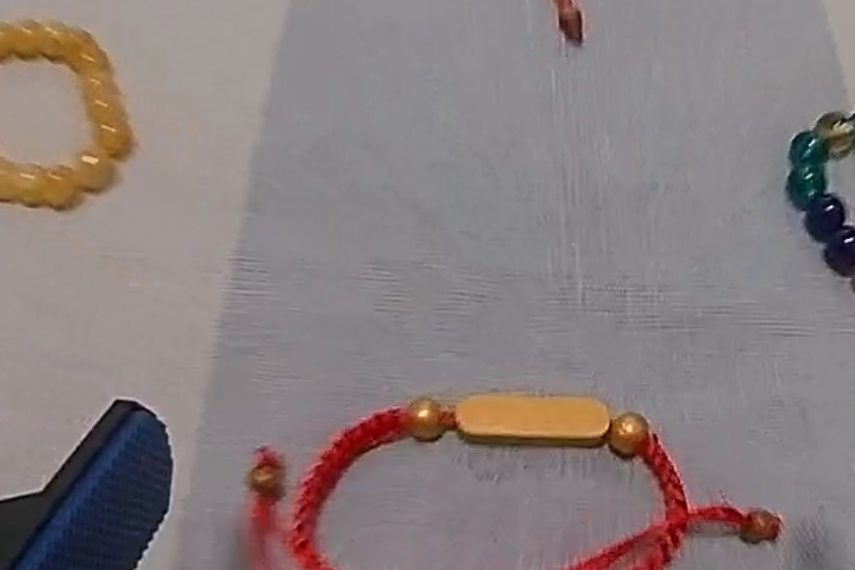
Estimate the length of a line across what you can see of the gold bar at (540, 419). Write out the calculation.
True span ≈ 2.9 cm
Endpoints: (455, 417), (609, 422)
Span in the image = √((609 − 455)² + (422 − 417)²) = 154 px
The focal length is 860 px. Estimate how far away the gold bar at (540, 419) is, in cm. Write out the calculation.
Distance = focal length × true span / span in the image = 860 × 2.9 / 154 = 16.2 cm
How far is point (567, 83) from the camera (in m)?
0.214
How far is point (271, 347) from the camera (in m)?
0.170
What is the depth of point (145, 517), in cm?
10.1
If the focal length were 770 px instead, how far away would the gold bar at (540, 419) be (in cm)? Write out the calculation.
Distance = focal length × true span / span in the image = 770 × 2.9 / 154 = 14.5 cm
